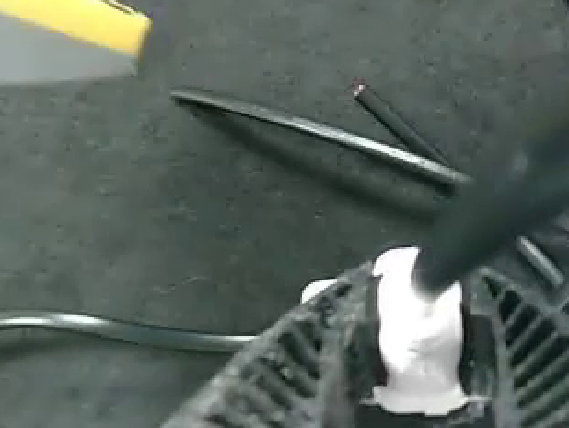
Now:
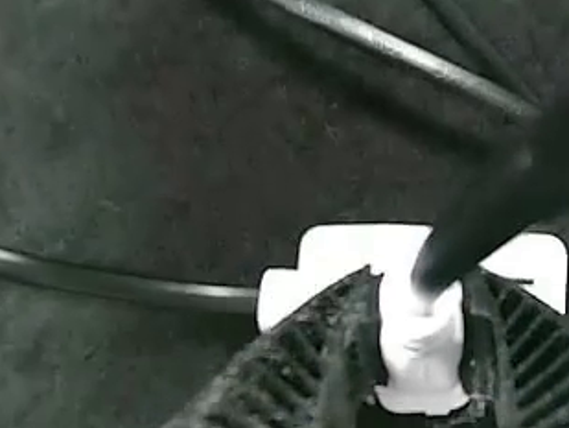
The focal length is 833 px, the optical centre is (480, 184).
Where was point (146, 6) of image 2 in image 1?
[175, 144]
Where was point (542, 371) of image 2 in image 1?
on the gripper
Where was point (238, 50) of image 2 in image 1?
[244, 168]
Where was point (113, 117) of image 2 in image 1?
[155, 226]
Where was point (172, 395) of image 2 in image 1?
hidden
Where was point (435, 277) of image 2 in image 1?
on the gripper
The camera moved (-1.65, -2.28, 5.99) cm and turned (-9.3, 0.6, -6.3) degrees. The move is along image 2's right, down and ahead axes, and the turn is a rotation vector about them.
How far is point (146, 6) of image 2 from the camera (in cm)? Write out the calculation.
Same point in image 1: (175, 144)
Lens distortion: small
With the camera's turn undone = (175, 144) rotated by (9.3, -0.6, 6.3) degrees = (171, -29)
Disparity in y = -29 − 6 = -35 px
Pixels from centre = -29 − 184 = -213 px
Depth = (focal length × move down − pixels from centre × move ahead) / disparity = (833 × (-2.28) − (-213) × 5.99) / (-35) = (-1899.24 − (-1275.87)) / (-35) = -623.37 / (-35) = 17.8 cm
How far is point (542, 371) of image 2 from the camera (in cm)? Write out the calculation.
Same point in image 1: it moves with the camera, so can't triangulate
Depth by eye ≈ 11.0 cm
